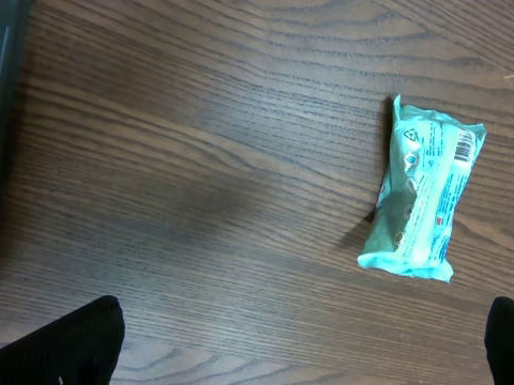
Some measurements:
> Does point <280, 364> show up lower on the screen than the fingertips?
Yes.
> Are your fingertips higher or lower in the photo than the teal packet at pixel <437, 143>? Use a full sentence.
The fingertips are lower in the photo.
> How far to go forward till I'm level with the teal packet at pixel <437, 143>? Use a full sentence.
The approach-axis offset between the TCP and the teal packet at pixel <437, 143> is 161 mm.
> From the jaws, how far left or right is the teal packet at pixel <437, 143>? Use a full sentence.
Compared with the fingertips, the teal packet at pixel <437, 143> sits off to the side by 96 mm to the right.
